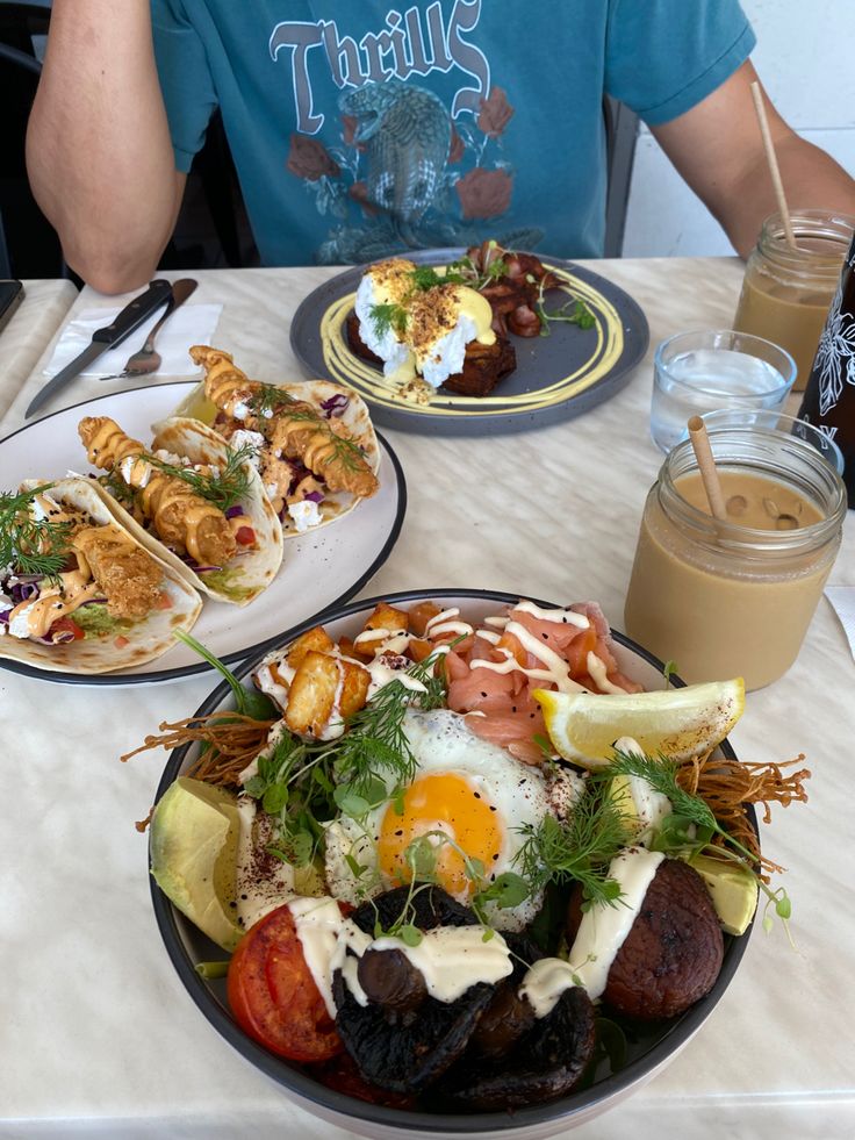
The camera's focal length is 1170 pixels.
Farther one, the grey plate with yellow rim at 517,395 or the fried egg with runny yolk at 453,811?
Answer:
My answer is the grey plate with yellow rim.
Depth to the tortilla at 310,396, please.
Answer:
Estimated at 721 mm.
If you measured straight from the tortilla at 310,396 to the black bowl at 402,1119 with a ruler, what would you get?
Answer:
About 458 mm, straight-line.
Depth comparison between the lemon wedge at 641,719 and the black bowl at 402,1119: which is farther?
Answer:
I think the lemon wedge.
